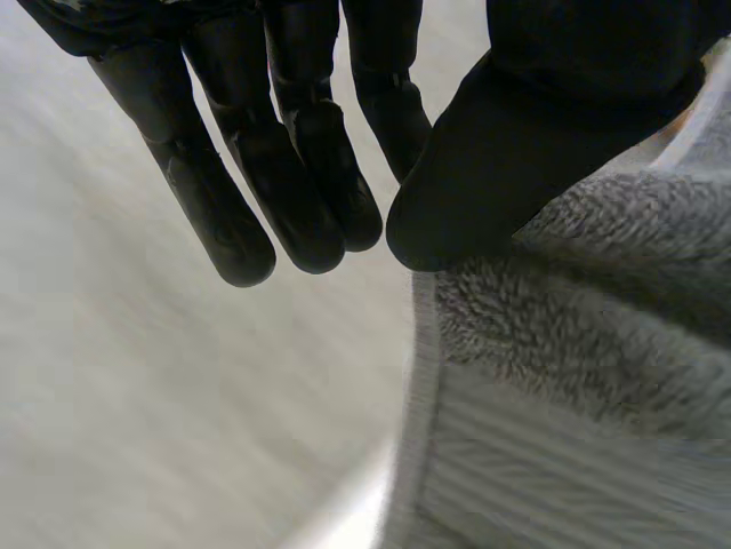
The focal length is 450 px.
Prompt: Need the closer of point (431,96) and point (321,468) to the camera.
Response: point (321,468)

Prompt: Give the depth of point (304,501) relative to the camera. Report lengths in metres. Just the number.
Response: 0.558

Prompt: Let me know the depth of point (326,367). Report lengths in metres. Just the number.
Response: 0.625

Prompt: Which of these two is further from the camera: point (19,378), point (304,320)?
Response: point (304,320)

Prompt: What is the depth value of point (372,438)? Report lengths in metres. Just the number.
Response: 0.597

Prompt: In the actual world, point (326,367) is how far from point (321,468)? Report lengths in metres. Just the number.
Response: 0.131

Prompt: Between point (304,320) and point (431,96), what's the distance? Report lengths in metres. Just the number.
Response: 0.480

